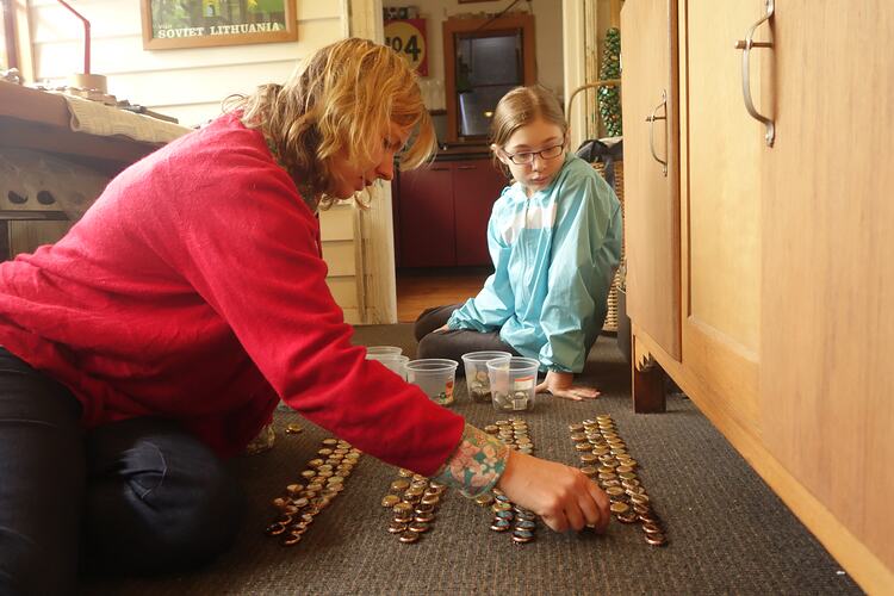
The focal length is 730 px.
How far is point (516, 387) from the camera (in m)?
1.726
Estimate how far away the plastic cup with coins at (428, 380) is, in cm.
181.9
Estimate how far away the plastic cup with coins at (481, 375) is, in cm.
185.4
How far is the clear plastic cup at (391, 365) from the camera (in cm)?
185.4
